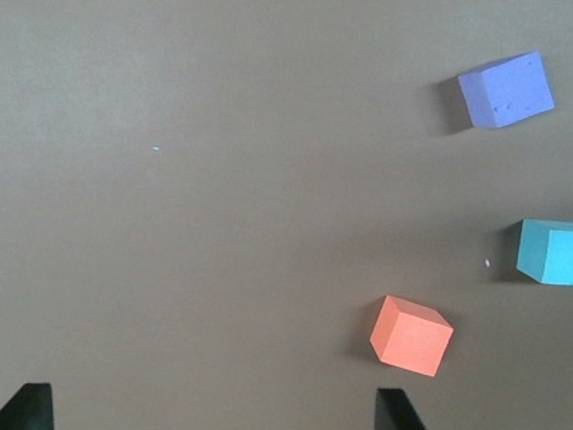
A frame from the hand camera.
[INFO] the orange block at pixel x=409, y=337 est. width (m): 0.079
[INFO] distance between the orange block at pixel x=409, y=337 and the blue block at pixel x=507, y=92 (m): 0.273
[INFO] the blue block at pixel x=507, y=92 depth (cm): 54.4
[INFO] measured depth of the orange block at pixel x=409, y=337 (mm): 594
